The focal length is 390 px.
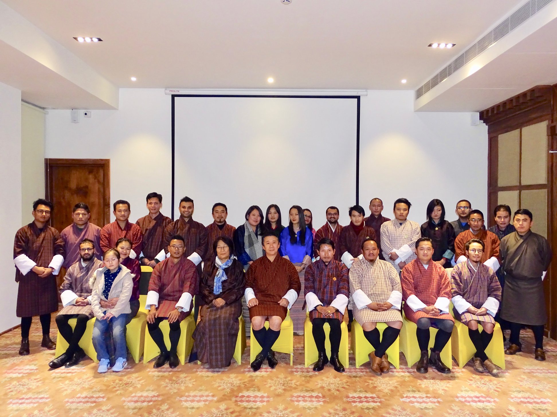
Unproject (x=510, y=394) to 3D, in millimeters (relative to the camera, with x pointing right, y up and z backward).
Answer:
(1693, -1361, -2824)

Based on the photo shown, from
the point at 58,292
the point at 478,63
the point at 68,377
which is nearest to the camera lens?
the point at 68,377

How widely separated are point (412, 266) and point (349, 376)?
42.6 inches

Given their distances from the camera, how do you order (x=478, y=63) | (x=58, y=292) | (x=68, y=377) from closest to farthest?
(x=68, y=377) < (x=478, y=63) < (x=58, y=292)

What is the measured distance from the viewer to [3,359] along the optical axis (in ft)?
11.3

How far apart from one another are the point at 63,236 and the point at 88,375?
1.48 m

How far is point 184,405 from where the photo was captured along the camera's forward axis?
2.66m

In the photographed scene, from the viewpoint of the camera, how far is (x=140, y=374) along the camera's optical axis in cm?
314

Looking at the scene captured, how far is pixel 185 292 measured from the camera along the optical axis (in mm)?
3375

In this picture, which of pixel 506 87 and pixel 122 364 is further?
pixel 506 87

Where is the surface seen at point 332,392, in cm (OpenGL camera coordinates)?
(40, -135, -285)

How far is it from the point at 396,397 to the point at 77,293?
280 cm

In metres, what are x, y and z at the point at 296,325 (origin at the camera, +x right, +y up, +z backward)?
(0.19, -1.22, -4.02)

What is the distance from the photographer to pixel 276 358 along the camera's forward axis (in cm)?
345

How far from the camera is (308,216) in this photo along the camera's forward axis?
4.70 meters

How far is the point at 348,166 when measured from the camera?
5.50 m

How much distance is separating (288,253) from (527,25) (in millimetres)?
2869

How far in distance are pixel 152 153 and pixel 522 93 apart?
4.71 metres

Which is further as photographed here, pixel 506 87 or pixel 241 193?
pixel 241 193

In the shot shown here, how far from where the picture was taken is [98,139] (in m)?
5.46

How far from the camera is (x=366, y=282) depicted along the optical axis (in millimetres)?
3443

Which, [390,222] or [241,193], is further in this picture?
[241,193]

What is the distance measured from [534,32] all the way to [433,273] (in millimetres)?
2027
